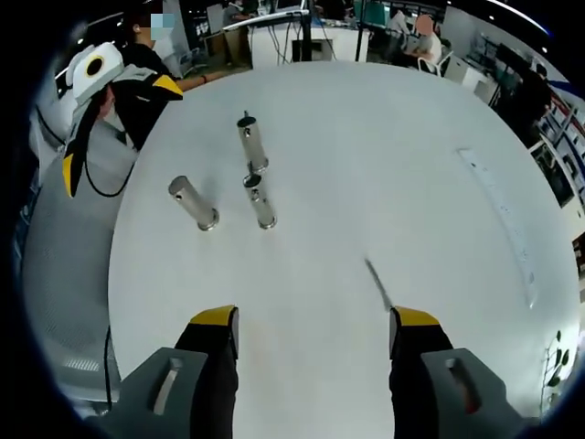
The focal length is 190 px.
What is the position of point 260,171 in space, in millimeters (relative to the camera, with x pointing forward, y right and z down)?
(212, -51, -60)

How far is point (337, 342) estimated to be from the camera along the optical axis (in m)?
0.133

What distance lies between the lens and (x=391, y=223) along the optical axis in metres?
0.180

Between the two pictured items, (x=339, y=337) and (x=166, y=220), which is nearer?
(x=339, y=337)

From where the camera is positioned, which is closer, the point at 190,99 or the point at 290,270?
the point at 290,270

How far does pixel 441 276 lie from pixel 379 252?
7.4 centimetres

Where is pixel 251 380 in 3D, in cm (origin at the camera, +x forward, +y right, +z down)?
(11.7, -4.4, 13.0)

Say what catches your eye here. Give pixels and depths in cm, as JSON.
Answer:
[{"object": "loose cotter pin", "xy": [379, 285], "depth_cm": 15.3}]

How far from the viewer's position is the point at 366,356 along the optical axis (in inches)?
4.94

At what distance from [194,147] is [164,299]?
0.715ft

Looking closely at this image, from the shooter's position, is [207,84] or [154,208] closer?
[154,208]

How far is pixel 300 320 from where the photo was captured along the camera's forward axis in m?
0.142

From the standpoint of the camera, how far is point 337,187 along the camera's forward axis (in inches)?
7.91

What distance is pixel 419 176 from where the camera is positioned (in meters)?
0.208

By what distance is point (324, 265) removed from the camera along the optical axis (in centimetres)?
16.3

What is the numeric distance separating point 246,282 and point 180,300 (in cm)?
7.3

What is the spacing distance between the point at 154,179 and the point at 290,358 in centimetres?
28.9

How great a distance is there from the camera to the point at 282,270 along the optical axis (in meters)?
0.162
